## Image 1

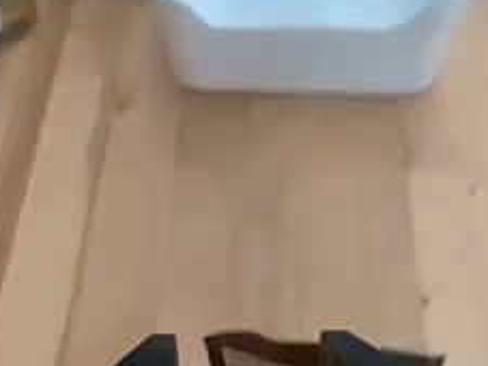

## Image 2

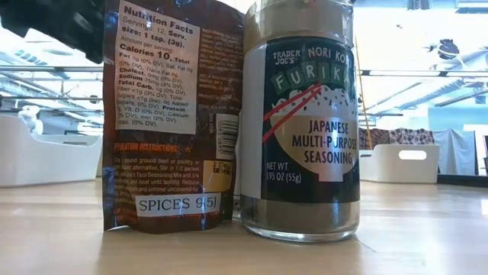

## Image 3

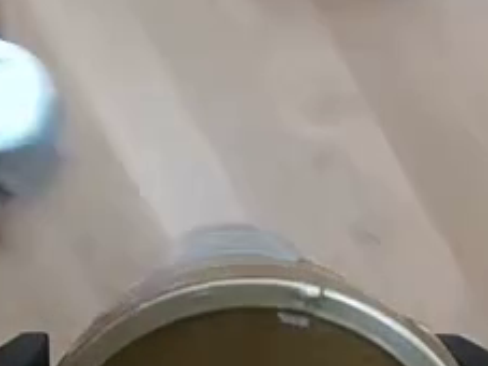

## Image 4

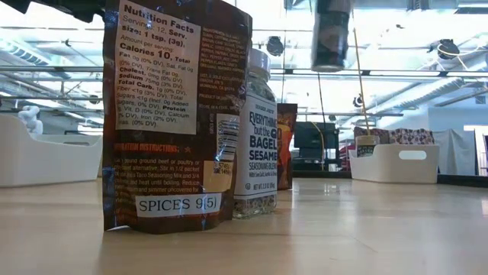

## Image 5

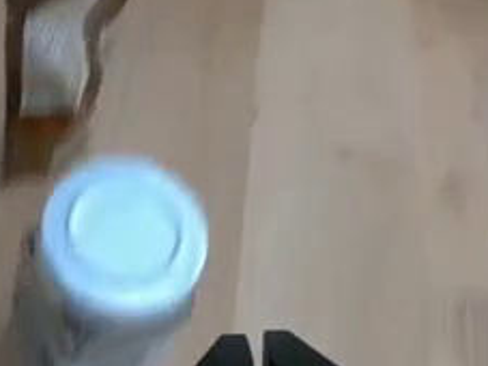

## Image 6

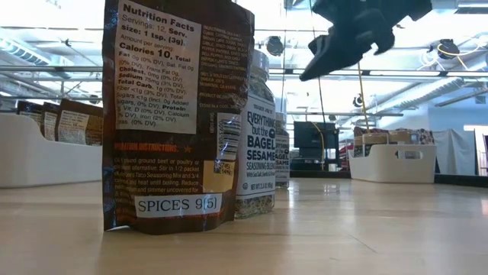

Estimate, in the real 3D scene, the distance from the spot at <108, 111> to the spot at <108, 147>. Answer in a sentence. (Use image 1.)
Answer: The distance is about 3.4 cm.
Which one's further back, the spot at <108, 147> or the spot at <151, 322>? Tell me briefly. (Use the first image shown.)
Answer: The spot at <108, 147>, I'd say.
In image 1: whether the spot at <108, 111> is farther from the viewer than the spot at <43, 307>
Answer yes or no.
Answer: Yes
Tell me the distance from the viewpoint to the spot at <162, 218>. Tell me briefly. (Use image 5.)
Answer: 18.4 cm or so.
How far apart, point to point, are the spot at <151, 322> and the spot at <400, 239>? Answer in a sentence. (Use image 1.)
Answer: I'd say 14.8 cm.
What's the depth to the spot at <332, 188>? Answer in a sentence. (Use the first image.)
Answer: I'd say 42.7 cm.
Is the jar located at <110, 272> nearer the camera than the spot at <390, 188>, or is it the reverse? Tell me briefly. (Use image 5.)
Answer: Going with the jar located at <110, 272>.
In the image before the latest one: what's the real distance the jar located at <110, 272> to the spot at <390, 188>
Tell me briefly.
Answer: Roughly 22.3 cm in a straight line.
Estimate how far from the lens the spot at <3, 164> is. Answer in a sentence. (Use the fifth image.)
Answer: Its depth is about 29.1 cm.
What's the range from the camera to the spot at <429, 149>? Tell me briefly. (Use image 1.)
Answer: Depth: 44.5 cm.
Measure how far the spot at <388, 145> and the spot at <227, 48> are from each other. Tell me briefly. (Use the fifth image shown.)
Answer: approx 9.9 cm
